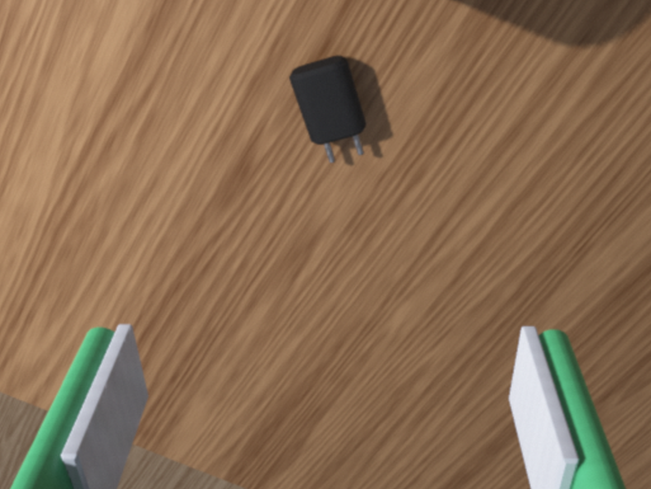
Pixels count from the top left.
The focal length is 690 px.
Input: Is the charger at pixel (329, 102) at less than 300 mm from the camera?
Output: no
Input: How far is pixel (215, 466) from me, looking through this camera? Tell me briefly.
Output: 612 mm, roughly.
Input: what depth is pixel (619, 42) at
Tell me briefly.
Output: It's 403 mm away.
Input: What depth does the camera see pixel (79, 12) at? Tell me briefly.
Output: 405 mm from the camera.
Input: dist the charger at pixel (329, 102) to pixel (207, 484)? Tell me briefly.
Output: 1496 mm or so.
